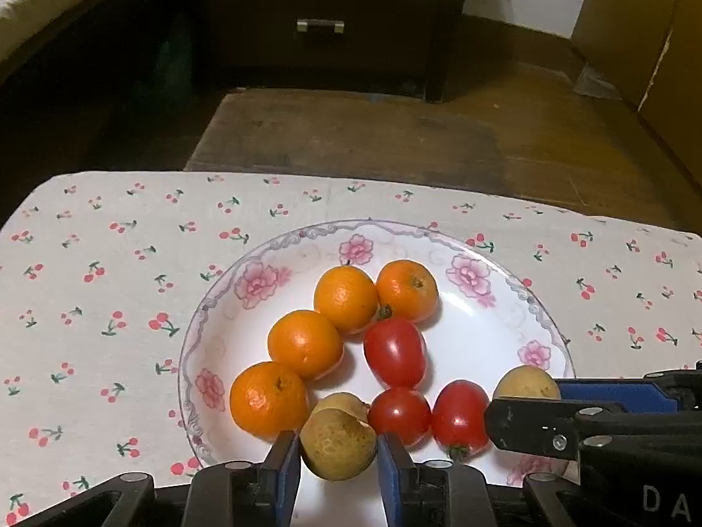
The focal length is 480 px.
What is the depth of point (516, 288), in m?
0.25
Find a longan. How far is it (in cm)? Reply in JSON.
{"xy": [337, 443], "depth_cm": 15.0}
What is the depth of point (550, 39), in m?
1.14
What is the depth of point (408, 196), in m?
0.32
